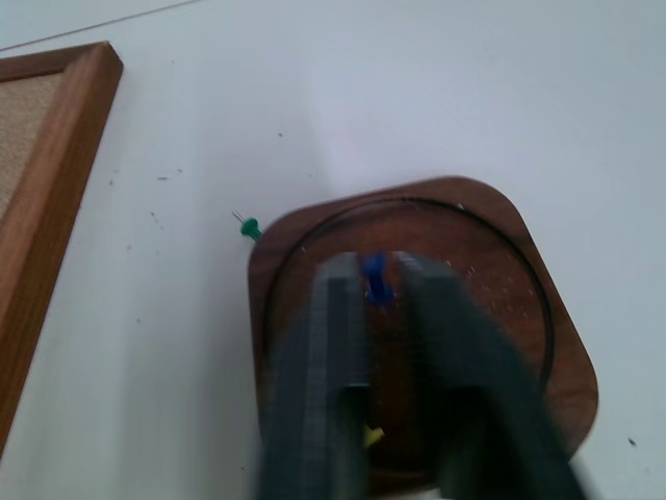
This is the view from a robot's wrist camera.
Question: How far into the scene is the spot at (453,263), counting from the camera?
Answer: Maybe 12.9 centimetres.

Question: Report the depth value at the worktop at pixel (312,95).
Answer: Its depth is about 19.5 centimetres.

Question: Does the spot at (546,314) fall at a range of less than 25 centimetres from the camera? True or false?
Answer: true

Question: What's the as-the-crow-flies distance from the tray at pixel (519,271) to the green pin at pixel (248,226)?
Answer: 9.6 centimetres

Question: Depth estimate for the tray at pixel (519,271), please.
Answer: Depth: 12.5 centimetres.

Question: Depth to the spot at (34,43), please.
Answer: Roughly 24.9 centimetres from the viewpoint.

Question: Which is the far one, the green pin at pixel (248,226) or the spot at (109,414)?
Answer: That's the green pin at pixel (248,226).

